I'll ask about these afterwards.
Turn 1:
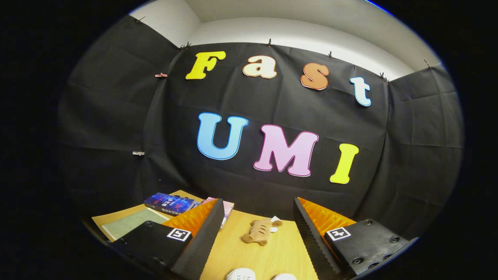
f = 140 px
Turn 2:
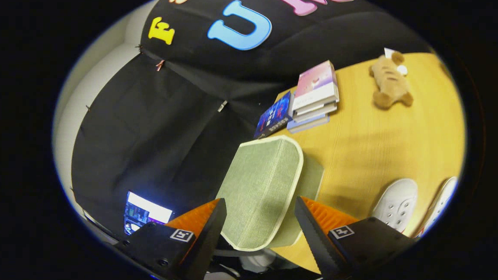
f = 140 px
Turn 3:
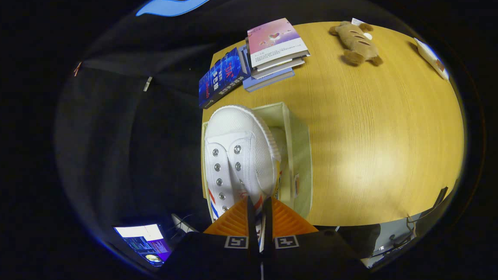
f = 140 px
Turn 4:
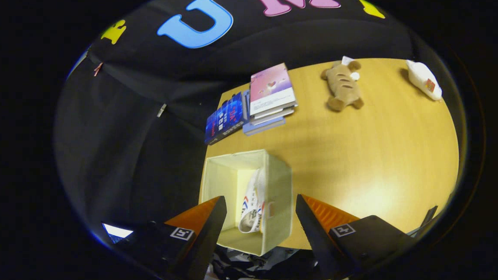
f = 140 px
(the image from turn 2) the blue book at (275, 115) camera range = 24 inches
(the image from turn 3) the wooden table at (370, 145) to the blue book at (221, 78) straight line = 20 inches
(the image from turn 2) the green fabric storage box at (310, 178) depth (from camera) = 12 inches
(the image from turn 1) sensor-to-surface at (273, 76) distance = 35 inches
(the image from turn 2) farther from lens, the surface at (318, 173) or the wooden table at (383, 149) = the surface at (318, 173)
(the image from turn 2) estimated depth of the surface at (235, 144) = 44 inches
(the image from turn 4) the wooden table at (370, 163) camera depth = 11 inches
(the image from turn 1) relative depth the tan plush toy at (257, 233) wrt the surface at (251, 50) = -18 inches
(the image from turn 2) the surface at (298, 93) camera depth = 19 inches
